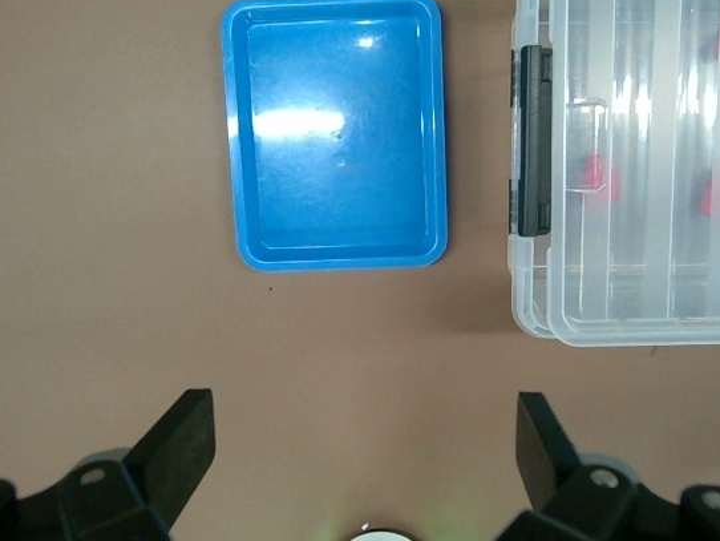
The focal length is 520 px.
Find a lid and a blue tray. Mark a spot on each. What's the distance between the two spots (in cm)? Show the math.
Lid: pixel (680, 79), depth ≈ 49.5 cm
Blue tray: pixel (335, 75), depth ≈ 64.4 cm
Offset across the image ≈ 35.5 cm
Depth offset = 64.4 - 49.5 = 14.9 cm
Straight-line distance = sqrt(offset across the image^2 + depth offset^2) = sqrt(35.5^2 + 14.9^2) = 38.5 cm
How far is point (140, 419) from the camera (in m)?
0.709
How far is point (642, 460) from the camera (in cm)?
71.0
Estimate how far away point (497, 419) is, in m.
0.704
